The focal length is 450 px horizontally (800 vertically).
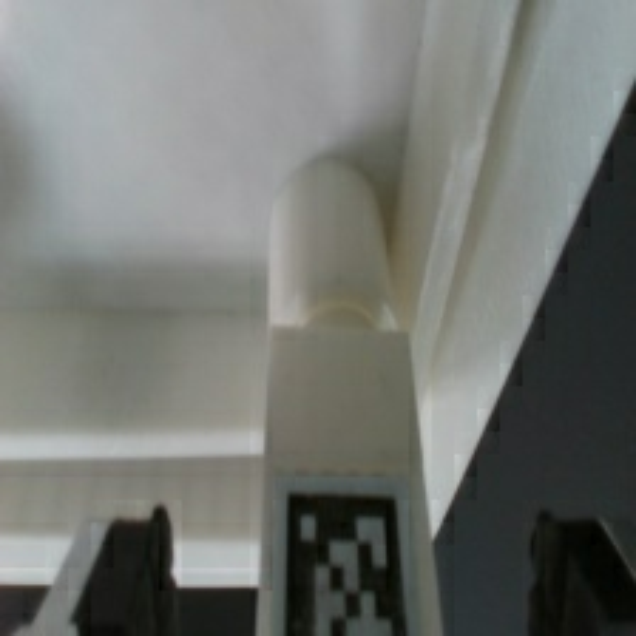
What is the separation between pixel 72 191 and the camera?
123mm

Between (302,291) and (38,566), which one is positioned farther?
(38,566)

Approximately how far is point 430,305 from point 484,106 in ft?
0.108

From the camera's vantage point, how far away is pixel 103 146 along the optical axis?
0.118 meters

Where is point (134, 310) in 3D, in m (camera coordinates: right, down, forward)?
(-0.060, 0.000, 0.143)

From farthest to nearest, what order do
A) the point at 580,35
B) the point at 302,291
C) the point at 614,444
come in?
1. the point at 614,444
2. the point at 302,291
3. the point at 580,35

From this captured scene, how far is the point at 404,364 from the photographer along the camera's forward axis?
102 millimetres

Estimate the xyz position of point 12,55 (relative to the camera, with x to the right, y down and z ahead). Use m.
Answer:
(-0.073, -0.034, 0.105)

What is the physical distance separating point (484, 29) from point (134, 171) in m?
0.089

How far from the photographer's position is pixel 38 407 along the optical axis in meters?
0.127

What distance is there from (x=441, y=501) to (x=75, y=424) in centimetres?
11.5

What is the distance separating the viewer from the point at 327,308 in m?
0.110

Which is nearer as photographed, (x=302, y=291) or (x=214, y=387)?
(x=302, y=291)

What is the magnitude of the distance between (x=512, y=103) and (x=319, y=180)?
0.169 feet

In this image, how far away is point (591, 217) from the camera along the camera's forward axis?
0.144m

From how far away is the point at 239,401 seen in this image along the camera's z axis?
0.135 metres

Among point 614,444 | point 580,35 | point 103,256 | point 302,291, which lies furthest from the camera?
point 614,444

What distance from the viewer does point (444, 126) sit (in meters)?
0.101

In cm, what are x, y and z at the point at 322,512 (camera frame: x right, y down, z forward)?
(0.0, 2.2, 8.7)

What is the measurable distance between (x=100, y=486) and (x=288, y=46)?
0.324 feet

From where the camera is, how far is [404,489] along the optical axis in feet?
0.296

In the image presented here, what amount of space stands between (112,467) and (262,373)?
2.09 inches
